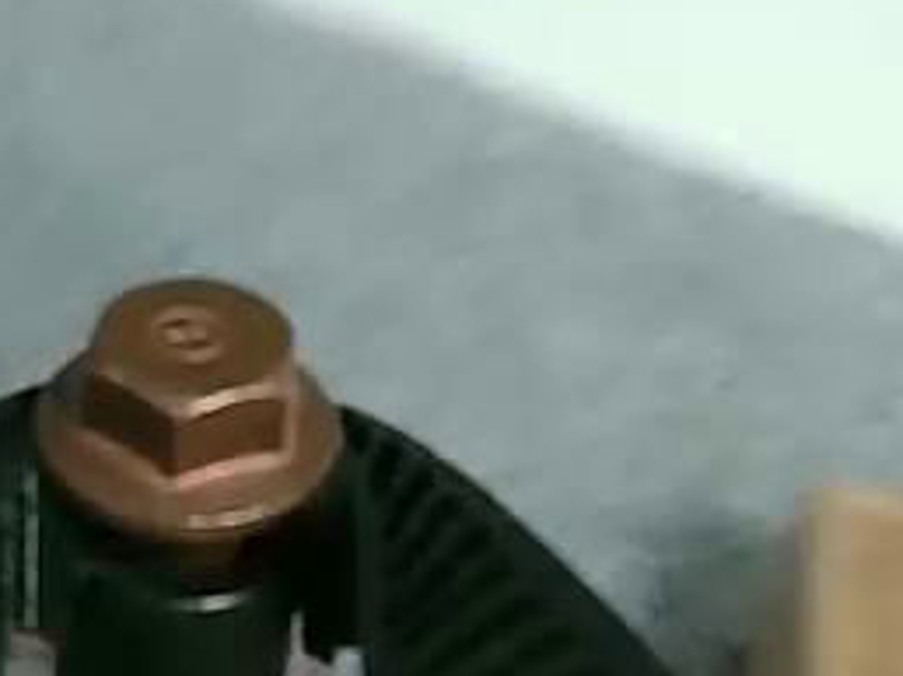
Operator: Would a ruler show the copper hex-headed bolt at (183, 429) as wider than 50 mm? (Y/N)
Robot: N
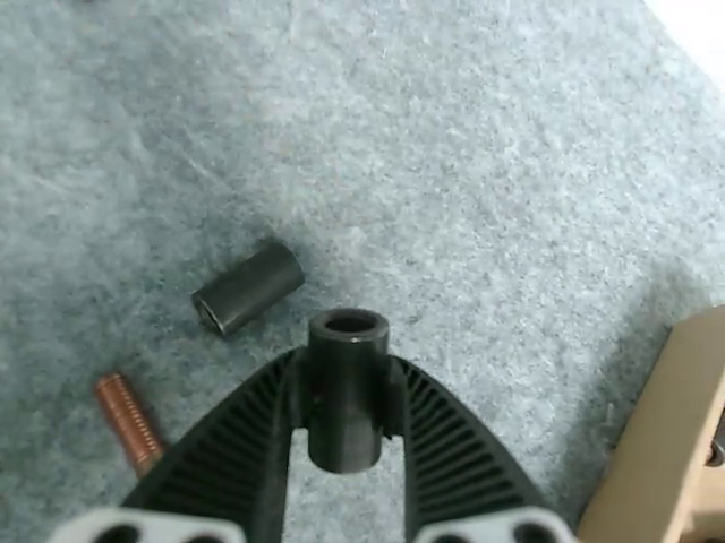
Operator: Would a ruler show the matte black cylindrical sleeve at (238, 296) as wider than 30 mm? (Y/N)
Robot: N
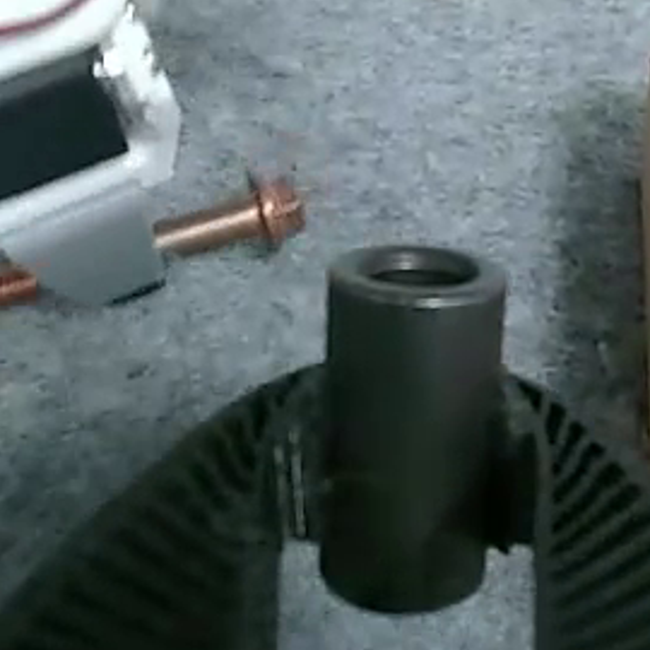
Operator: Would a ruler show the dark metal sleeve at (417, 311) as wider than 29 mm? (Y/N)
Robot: N
